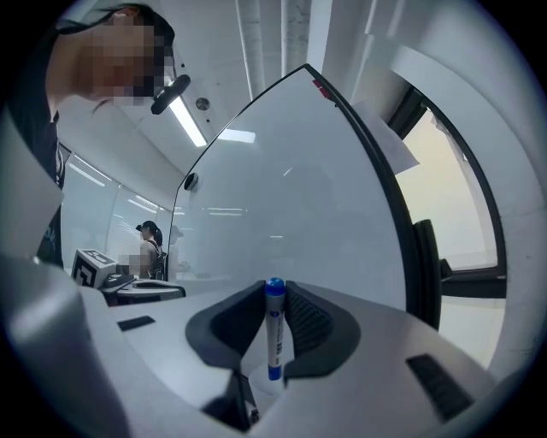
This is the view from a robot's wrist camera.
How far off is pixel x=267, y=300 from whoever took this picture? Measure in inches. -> Somewhere near 3.8 inches.
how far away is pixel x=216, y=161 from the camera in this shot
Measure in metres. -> I'd estimate 0.479 metres.
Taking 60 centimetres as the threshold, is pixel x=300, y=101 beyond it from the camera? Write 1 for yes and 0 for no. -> 0
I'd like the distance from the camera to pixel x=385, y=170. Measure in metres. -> Roughly 0.130 metres from the viewpoint.
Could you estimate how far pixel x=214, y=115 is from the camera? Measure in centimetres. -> That's 180.0 centimetres.
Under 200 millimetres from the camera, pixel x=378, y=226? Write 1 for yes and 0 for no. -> 1
